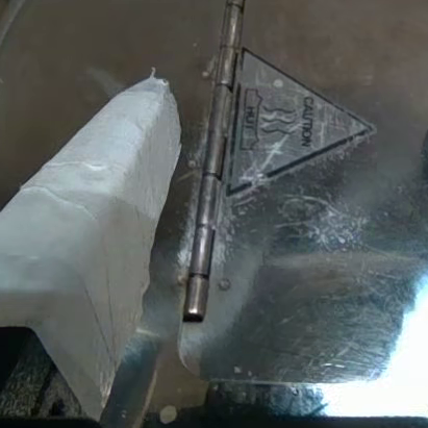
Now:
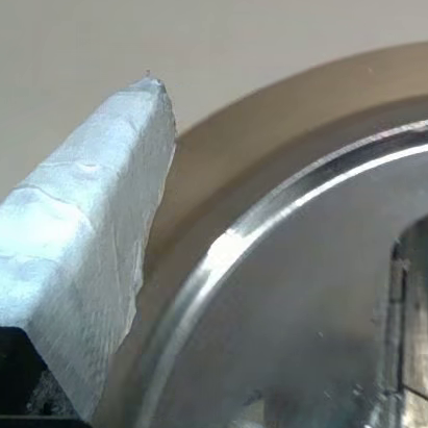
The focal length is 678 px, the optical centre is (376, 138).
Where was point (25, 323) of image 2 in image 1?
on the gripper
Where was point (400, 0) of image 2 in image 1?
out of view
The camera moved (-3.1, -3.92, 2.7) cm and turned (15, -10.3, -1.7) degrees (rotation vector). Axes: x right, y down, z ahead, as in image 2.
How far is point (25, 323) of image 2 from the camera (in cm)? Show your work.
Same point in image 1: it moves with the camera, so can't triangulate
Estimated depth ≈ 7.0 cm
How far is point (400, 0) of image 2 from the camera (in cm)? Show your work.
Same point in image 1: out of view, so can't triangulate
Estimated depth ≈ 26.1 cm
